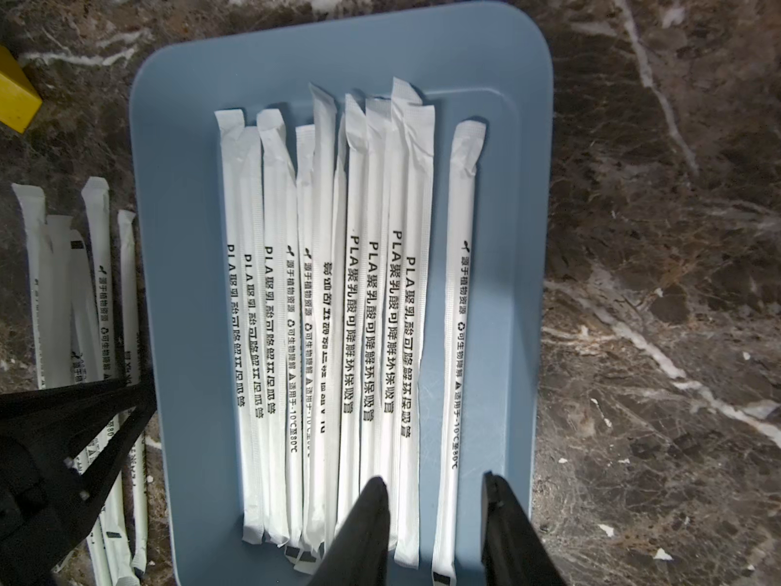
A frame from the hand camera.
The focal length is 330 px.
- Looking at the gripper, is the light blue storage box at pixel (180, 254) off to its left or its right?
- left
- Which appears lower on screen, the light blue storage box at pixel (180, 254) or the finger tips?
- the finger tips
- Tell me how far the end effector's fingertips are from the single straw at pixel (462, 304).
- 0.087m
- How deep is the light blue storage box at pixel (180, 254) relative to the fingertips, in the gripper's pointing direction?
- 0.099m
